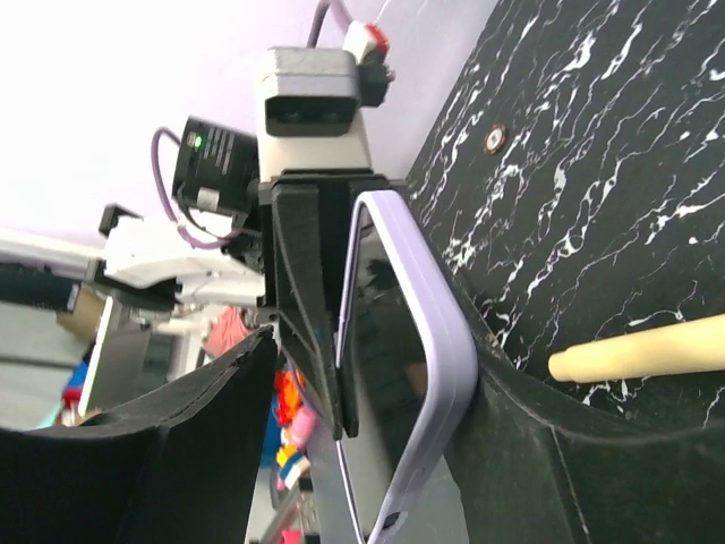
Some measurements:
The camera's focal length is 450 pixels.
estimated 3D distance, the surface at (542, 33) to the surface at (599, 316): 366 mm
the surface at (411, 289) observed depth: 118 mm
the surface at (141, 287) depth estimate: 499 mm
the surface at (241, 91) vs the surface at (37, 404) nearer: the surface at (241, 91)
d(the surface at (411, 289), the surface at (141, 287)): 463 mm
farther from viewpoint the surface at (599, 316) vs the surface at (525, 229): the surface at (525, 229)
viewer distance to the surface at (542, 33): 539 mm
